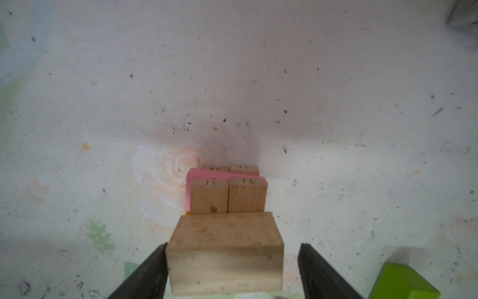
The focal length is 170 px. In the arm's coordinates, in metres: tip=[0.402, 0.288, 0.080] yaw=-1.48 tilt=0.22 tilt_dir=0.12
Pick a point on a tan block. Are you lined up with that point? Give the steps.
Tan block: pixel (224, 250)
Spot straight below the gripper: (232, 254)
Gap right in the picture ≈ -0.003 m
Gap up in the picture ≈ 0.010 m
Picture right, in the arm's axes = (cos(yaw), sin(yaw)) = (cos(-1.48), sin(-1.48)) = (0.091, -0.996)
Picture up, in the arm's axes = (-sin(yaw), cos(yaw)) = (0.996, 0.091)
Move = gap right × picture right + gap up × picture up = -0.003 × (0.091, -0.996) + 0.010 × (0.996, 0.091) = (0.010, 0.004) m
Target = tip + move = (0.402, 0.288) + (0.010, 0.004) = (0.412, 0.292) m
Distance to move = √(0.010² + 0.004²) = 0.011 m
Lined up (within 0.02 m)? 0.011 < 0.02, so yes
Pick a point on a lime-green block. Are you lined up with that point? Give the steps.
Lime-green block: pixel (399, 283)
Spot straight below the gripper: (232, 254)
Gap right in the picture ≈ 0.164 m
Gap up in the picture ≈ -0.078 m
Picture right, in the arm's axes = (cos(yaw), sin(yaw)) = (cos(-1.48), sin(-1.48)) = (0.091, -0.996)
Picture up, in the arm's axes = (-sin(yaw), cos(yaw)) = (0.996, 0.091)
Move = gap right × picture right + gap up × picture up = 0.164 × (0.091, -0.996) + (-0.078) × (0.996, 0.091) = (-0.063, -0.170) m
Target = tip + move = (0.402, 0.288) + (-0.063, -0.170) = (0.339, 0.118) m
Distance to move = √((-0.063)² + (-0.170)²) = 0.181 m
Lined up (within 0.02 m)? 0.181 ≥ 0.02, so no
